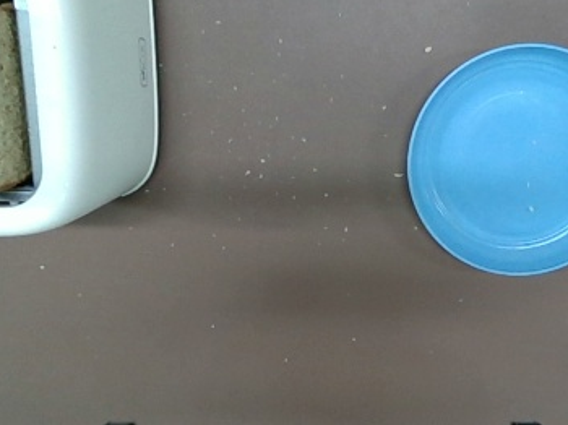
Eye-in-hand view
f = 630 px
The range from the camera to the spot at pixel x=395, y=420 is 24.0 inches.
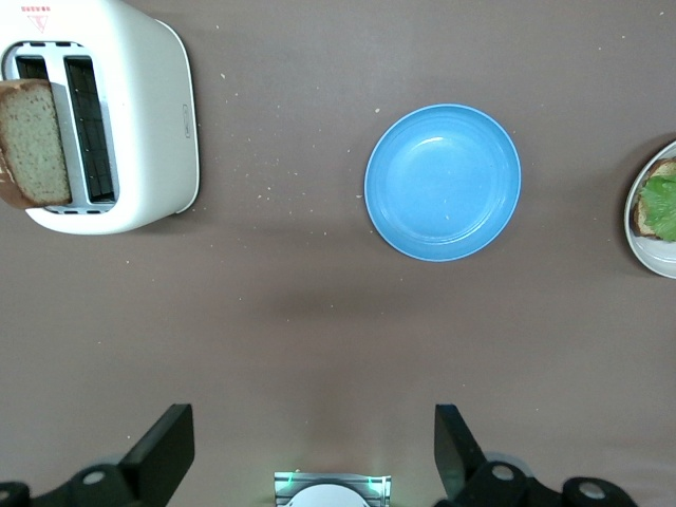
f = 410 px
The range from the camera to the spot at pixel x=606, y=218 is 21.7 inches.
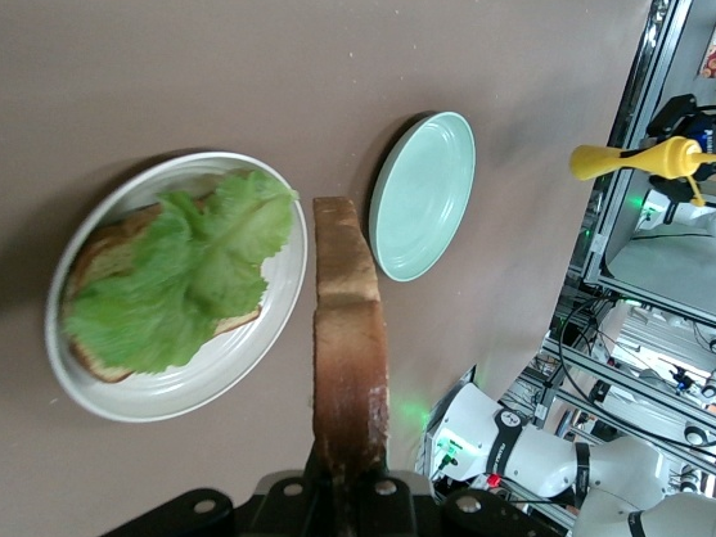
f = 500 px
The range from the camera to the spot at pixel x=81, y=409 is 13.6 inches.
